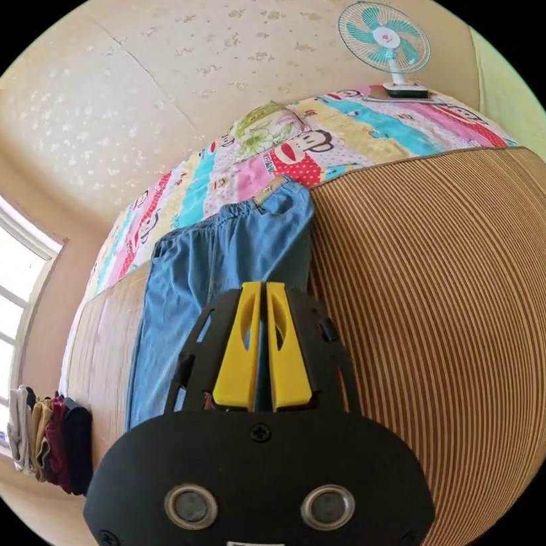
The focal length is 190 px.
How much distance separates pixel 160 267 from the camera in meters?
0.44

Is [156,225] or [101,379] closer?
[101,379]

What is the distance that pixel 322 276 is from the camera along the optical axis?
294 millimetres

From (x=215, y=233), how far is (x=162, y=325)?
244 mm

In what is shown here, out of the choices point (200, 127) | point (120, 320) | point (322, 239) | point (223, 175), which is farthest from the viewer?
point (200, 127)

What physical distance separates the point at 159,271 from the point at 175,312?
146mm

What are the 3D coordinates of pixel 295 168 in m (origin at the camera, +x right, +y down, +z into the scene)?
(0.064, -0.289, 0.477)

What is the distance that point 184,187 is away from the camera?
0.78 meters

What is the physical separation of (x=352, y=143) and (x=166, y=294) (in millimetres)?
631

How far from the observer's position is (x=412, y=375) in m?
0.17

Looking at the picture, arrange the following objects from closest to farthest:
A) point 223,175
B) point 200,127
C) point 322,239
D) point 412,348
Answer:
point 412,348
point 322,239
point 223,175
point 200,127

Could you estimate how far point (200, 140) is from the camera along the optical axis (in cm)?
98.6

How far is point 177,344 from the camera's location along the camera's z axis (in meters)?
0.32

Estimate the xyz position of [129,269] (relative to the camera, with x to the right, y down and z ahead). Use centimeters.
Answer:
(-56.9, -2.6, 61.4)

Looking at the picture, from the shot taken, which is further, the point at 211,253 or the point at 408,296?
the point at 211,253

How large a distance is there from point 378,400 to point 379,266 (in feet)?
0.61

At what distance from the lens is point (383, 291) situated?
242 mm

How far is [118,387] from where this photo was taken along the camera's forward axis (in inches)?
13.44

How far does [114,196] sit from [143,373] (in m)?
1.57

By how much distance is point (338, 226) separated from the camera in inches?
12.87

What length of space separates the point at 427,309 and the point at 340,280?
0.443 ft

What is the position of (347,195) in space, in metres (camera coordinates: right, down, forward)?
(0.153, -0.159, 0.354)

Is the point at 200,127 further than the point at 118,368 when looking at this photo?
Yes
